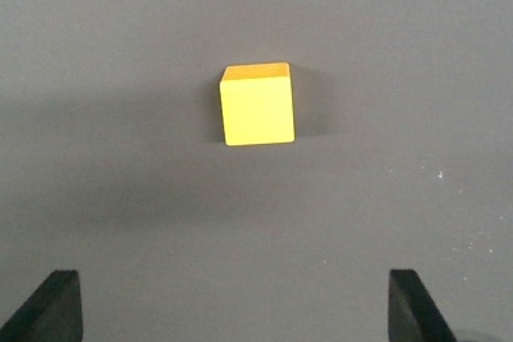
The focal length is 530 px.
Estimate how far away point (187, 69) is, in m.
0.424
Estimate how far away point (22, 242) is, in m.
0.470
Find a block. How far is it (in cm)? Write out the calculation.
Position in the image: (253, 90)
Edges: (221, 106), (292, 101)
Size in pixels = sqrt((292 - 221)^2 + (106 - 101)^2) = 71 px
True size ≈ 5.1 cm
Depth = focal length * true size / size in pixels = 530 * 5.1 / 71 = 38.1 cm
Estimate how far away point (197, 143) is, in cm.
44.1
